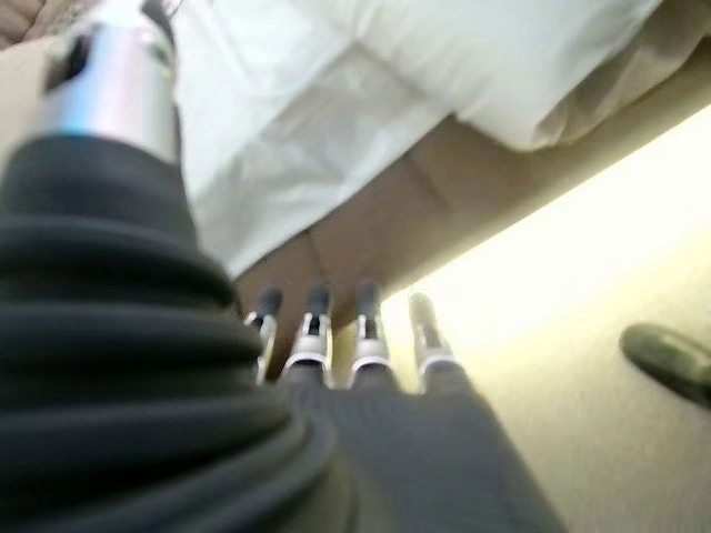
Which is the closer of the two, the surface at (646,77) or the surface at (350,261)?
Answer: the surface at (646,77)
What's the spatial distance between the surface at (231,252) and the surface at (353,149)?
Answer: approximately 11.2 inches
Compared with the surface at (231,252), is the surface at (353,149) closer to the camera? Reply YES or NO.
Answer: YES
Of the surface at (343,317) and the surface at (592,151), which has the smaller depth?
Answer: the surface at (592,151)
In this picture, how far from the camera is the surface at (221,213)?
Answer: approximately 21.9 inches
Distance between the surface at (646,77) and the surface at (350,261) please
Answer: approximately 14.8 inches
